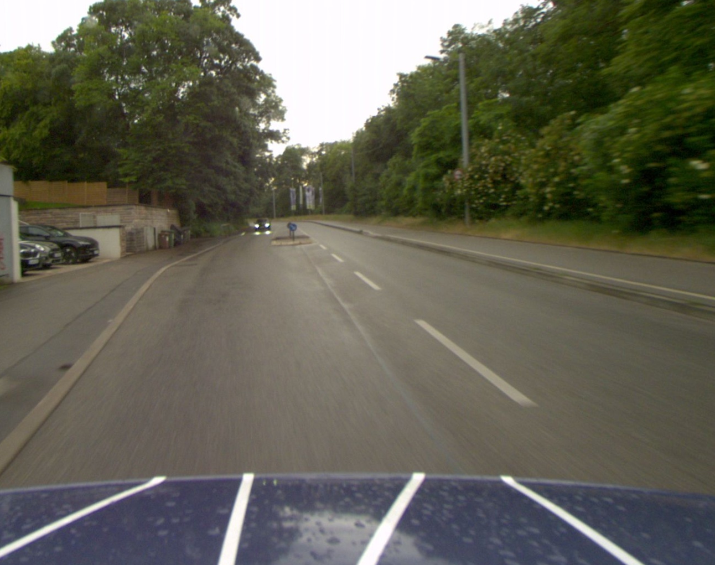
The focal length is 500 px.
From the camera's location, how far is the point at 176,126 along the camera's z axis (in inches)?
1289

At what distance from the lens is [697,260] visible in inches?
429

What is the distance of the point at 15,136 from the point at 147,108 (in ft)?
40.6

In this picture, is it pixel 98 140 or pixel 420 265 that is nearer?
pixel 420 265

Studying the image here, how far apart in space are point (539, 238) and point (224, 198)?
3212cm

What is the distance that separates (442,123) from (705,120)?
714 inches

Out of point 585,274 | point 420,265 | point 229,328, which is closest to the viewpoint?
point 229,328

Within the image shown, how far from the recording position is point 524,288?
952 cm

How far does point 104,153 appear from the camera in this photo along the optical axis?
36.0m

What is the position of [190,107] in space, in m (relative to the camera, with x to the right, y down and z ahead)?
(-10.22, -10.49, 28.06)

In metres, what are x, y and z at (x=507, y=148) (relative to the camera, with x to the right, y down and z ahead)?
(6.46, -6.25, 24.55)

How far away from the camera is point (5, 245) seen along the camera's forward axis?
10748 millimetres

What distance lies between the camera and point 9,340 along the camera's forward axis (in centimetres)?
638

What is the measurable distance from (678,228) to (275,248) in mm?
12448

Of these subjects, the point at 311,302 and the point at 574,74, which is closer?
the point at 311,302

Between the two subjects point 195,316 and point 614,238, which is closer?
point 195,316

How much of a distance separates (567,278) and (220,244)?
23.3m

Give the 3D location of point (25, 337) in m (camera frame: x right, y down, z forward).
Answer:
(-4.86, 0.85, 6.63)

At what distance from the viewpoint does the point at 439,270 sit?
11975 millimetres

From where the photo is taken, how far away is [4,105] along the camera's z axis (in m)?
30.9

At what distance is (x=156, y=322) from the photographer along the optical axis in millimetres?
7813

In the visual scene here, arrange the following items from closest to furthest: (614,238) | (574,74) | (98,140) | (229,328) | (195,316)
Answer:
1. (229,328)
2. (195,316)
3. (614,238)
4. (574,74)
5. (98,140)

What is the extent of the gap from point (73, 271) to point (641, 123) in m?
16.4
